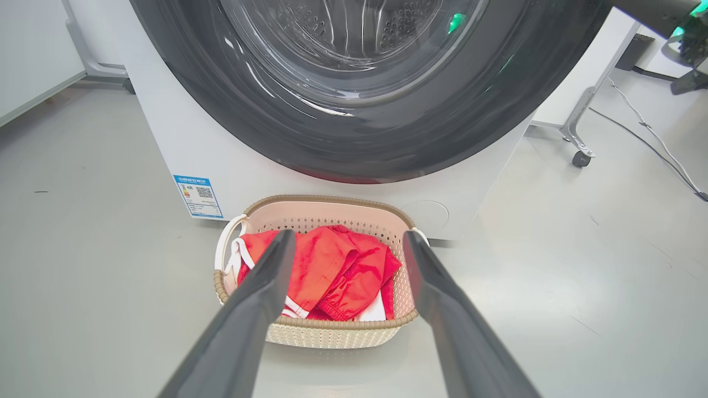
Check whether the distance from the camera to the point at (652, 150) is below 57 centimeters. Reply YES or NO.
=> NO
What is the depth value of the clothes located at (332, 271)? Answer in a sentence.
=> Its depth is about 41.3 centimeters.
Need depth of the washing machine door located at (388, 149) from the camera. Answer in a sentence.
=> The depth is 37.9 centimeters.
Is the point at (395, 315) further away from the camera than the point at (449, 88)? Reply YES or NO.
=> YES
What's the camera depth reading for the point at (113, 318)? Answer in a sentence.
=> Its depth is about 42.0 centimeters.
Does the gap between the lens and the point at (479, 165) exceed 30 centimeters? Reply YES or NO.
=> YES
